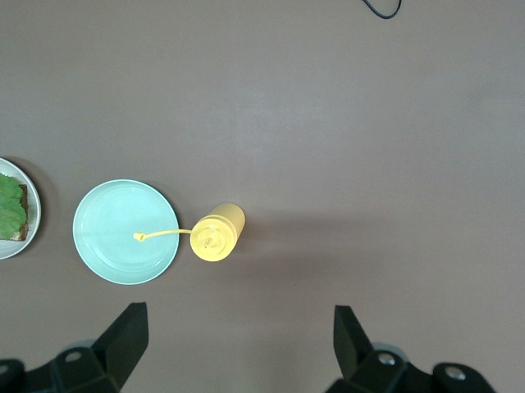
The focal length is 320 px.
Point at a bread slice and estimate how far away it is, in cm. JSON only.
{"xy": [19, 237], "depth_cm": 59.6}
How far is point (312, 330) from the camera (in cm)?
61.9
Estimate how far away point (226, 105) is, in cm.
57.7
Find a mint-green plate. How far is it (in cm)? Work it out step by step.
Position in the image: (120, 208)
Endpoints: (125, 179), (125, 284)
Span in the image = 284 − 179 = 105 px
Real span ≈ 19.7 cm
Depth = focal length × real span / span in the image = 320 × 19.7 / 105 = 60.0 cm
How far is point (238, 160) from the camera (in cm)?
58.7
